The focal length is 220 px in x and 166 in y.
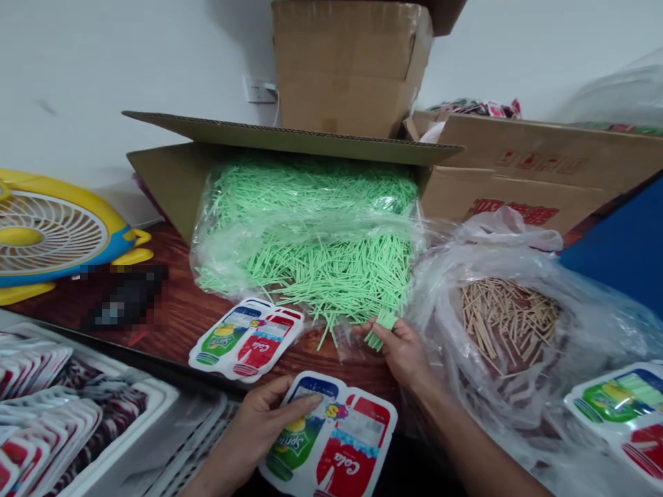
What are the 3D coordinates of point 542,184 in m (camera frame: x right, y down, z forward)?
(0.553, -0.222, 0.519)

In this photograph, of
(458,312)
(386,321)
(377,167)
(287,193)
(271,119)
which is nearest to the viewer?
(386,321)

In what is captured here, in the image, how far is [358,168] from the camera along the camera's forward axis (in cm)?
57.2

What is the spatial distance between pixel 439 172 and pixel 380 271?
1.018 feet

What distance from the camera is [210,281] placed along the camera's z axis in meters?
0.475

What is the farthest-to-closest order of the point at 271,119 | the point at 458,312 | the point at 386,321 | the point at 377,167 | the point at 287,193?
the point at 271,119, the point at 377,167, the point at 287,193, the point at 458,312, the point at 386,321

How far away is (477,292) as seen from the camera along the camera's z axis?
1.528 ft

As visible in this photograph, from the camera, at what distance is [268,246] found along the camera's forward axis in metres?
0.508

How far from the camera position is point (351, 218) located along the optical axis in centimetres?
51.8

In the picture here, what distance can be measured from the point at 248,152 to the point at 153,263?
42.6cm

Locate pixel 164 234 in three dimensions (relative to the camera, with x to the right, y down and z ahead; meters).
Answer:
(-0.463, -0.050, 0.656)

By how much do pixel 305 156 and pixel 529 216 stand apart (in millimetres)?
684

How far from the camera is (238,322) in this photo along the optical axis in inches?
15.49

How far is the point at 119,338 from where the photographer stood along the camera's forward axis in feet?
1.306

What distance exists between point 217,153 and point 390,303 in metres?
0.592

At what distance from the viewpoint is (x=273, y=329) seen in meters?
0.382

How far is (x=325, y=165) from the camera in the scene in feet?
1.899

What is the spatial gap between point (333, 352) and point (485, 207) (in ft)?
2.096

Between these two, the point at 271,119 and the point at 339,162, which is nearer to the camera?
the point at 339,162

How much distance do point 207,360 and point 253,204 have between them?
15.97 inches

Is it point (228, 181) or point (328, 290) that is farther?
point (228, 181)

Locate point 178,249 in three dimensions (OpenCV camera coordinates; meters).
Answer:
(-0.391, 0.003, 0.600)

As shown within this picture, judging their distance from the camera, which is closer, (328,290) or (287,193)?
(328,290)
